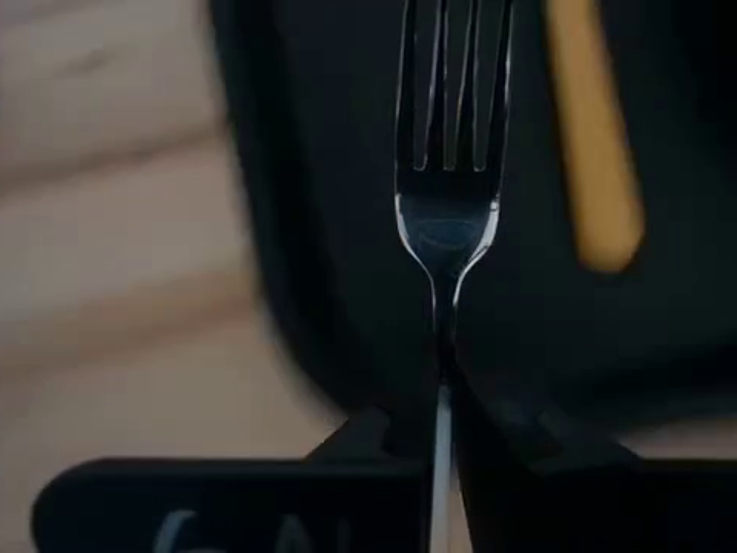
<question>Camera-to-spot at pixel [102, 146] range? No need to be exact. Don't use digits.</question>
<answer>Twenty centimetres.</answer>
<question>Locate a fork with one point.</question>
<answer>[447, 183]</answer>
